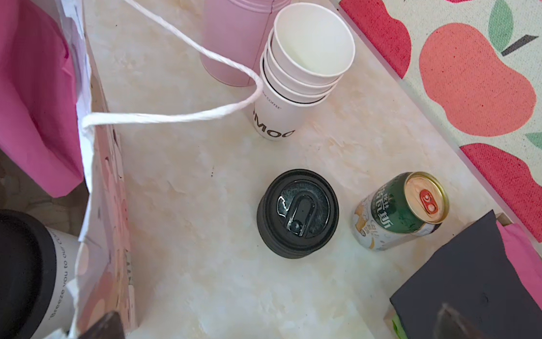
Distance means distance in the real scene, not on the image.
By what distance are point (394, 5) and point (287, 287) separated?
457 mm

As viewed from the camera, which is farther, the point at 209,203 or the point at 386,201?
the point at 209,203

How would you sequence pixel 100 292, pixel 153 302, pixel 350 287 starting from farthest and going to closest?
pixel 350 287, pixel 153 302, pixel 100 292

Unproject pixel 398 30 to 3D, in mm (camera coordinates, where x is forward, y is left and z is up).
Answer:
(547, -224, 229)

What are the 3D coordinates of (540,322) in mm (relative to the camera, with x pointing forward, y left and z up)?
(404, -330, -175)

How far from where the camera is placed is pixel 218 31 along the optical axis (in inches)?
15.23

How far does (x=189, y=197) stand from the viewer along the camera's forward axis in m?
0.40

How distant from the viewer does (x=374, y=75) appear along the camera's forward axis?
1.784ft

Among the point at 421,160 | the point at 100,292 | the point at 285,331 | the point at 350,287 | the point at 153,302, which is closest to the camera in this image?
the point at 100,292

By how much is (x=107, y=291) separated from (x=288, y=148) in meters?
0.34

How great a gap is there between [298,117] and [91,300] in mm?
300

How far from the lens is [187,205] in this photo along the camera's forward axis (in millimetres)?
392

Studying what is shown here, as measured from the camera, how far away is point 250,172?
42.6 centimetres

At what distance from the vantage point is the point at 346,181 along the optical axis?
0.46 metres

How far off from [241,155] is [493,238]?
33.7 centimetres

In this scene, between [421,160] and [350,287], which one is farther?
[421,160]

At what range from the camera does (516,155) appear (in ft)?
1.64

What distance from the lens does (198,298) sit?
36.2 cm

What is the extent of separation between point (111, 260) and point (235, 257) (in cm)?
25.9

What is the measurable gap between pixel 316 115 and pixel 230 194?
17.5 cm

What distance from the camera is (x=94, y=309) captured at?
0.12 meters

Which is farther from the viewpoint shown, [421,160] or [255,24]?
[421,160]

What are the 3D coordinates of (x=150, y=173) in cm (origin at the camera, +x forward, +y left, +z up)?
(39.4, 14.4, -0.3)
